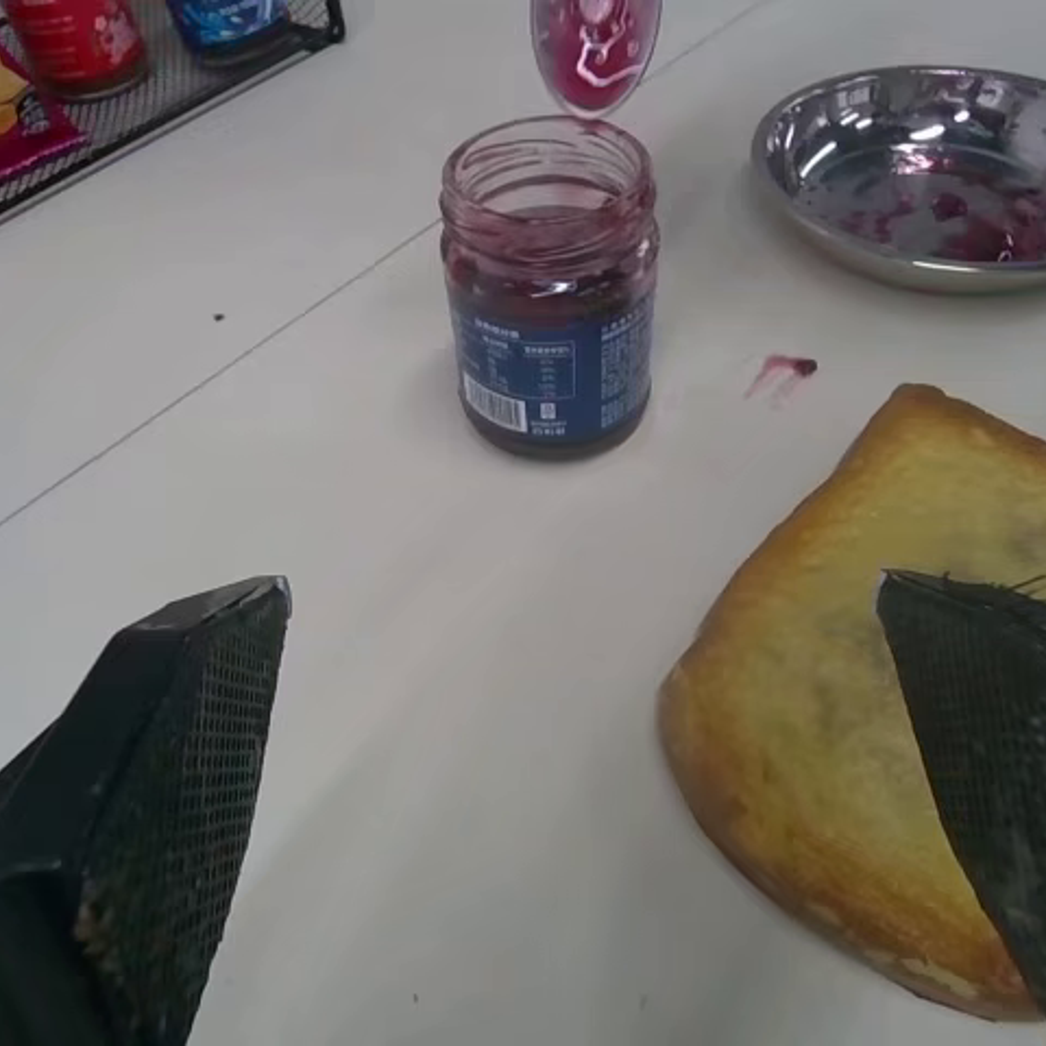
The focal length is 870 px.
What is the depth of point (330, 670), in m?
0.216
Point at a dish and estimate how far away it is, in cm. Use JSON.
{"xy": [972, 173], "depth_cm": 33.2}
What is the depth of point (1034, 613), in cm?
7.6
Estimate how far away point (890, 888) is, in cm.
15.6
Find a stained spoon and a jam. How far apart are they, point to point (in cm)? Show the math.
Stained spoon: pixel (593, 44), depth ≈ 20.9 cm
Jam: pixel (552, 325), depth ≈ 21.2 cm
Offset in the image plane ≈ 7.0 cm
Depth offset = 21.2 - 20.9 = 0.3 cm
Distance = √(offset in the image plane² + depth offset²) = √(7.0² + 0.3²) = 7.0 cm
